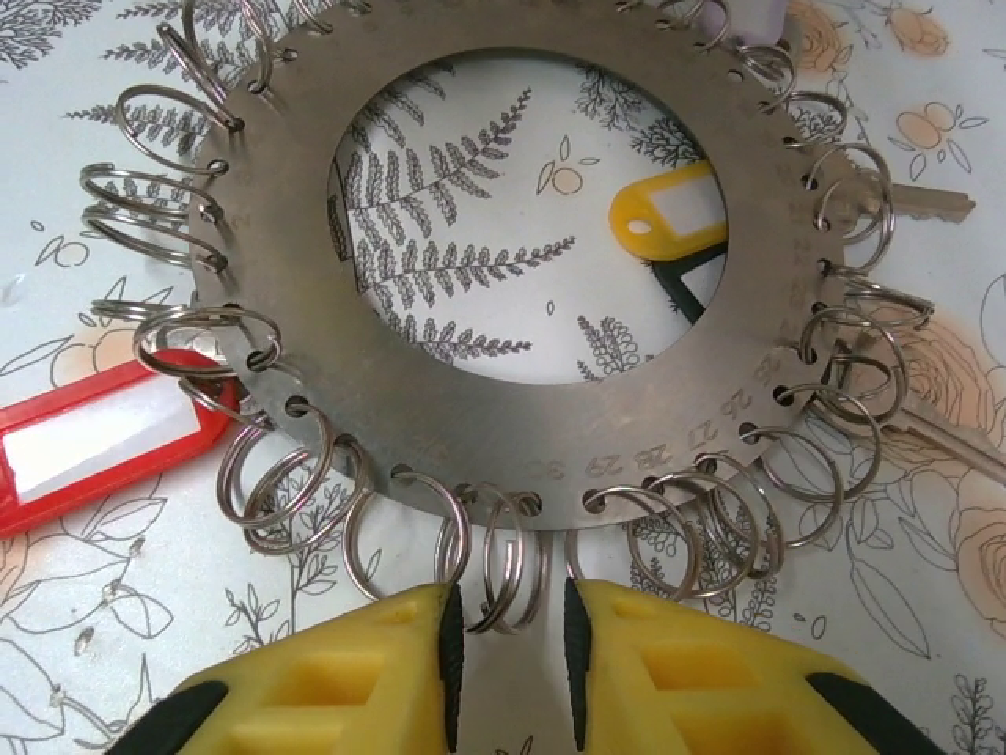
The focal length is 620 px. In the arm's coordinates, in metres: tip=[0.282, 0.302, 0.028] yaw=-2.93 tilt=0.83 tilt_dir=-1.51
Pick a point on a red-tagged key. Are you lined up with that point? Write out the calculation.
Red-tagged key: pixel (95, 439)
Spot straight below the gripper: (501, 612)
Offset right in the picture ≈ -0.070 m
Offset up in the picture ≈ 0.029 m
Picture right, in the arm's axes = (cos(yaw), sin(yaw)) = (cos(-2.93), sin(-2.93)) = (-0.978, -0.210)
Picture up, in the arm's axes = (-sin(yaw), cos(yaw)) = (0.210, -0.978)
Move = offset right · picture right + offset up · picture up = -0.070 · (-0.978, -0.210) + 0.029 · (0.210, -0.978) = (0.075, -0.014) m
Goal = tip + move = (0.282, 0.302) + (0.075, -0.014) = (0.357, 0.288) m
Distance to move = √(0.075² + (-0.014)²) = 0.076 m
Lined up (within 0.02 m)? 0.076 ≥ 0.02, so no
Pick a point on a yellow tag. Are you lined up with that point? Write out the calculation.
Yellow tag: pixel (667, 213)
Spot straight below the gripper: (501, 612)
Offset right in the picture ≈ 0.039 m
Offset up in the picture ≈ 0.085 m
Picture right, in the arm's axes = (cos(yaw), sin(yaw)) = (cos(-2.93), sin(-2.93)) = (-0.978, -0.210)
Picture up, in the arm's axes = (-sin(yaw), cos(yaw)) = (0.210, -0.978)
Move = offset right · picture right + offset up · picture up = 0.039 · (-0.978, -0.210) + 0.085 · (0.210, -0.978) = (-0.020, -0.091) m
Goal = tip + move = (0.282, 0.302) + (-0.020, -0.091) = (0.262, 0.211) m
Distance to move = √((-0.020)² + (-0.091)²) = 0.093 m
Lined up (within 0.02 m)? 0.093 ≥ 0.02, so no
